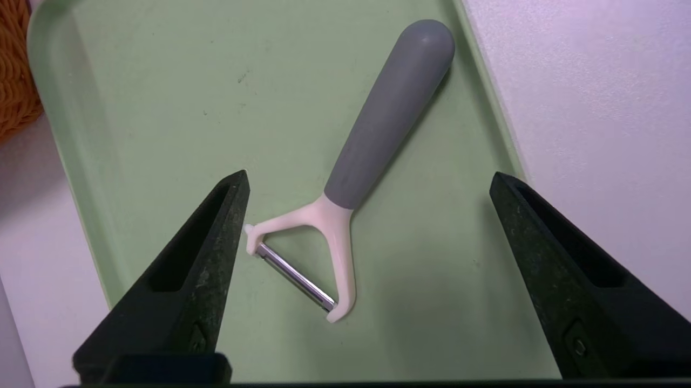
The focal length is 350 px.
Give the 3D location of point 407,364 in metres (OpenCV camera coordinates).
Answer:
(0.032, 0.084, 0.169)

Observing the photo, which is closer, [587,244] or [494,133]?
[587,244]

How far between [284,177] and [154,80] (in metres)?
0.107

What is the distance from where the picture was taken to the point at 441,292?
0.158 meters

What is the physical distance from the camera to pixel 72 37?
0.768 ft

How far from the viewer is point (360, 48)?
161 millimetres

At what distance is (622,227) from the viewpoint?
13.1 cm

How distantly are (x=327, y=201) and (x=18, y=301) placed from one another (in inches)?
13.05

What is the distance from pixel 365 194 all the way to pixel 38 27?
256 mm

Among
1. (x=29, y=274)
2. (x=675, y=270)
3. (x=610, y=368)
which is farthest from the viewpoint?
(x=29, y=274)

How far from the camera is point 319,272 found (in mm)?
182

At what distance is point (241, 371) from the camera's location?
0.210 metres

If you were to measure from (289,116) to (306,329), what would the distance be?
4.50 inches

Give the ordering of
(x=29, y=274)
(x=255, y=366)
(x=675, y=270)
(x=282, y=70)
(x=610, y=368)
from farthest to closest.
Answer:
(x=29, y=274), (x=255, y=366), (x=282, y=70), (x=675, y=270), (x=610, y=368)

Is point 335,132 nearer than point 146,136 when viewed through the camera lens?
Yes

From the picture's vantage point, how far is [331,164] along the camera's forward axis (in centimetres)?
17.3

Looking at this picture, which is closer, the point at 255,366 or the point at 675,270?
the point at 675,270

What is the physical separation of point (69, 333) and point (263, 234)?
0.747 feet

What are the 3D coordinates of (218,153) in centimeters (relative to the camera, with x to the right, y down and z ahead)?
(-7.1, -2.2, 19.9)

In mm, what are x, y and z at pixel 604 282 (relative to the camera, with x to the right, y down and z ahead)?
(60, 21, 79)

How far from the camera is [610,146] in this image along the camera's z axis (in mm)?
130

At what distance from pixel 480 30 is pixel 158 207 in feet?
0.674

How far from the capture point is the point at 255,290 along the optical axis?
19.8 centimetres
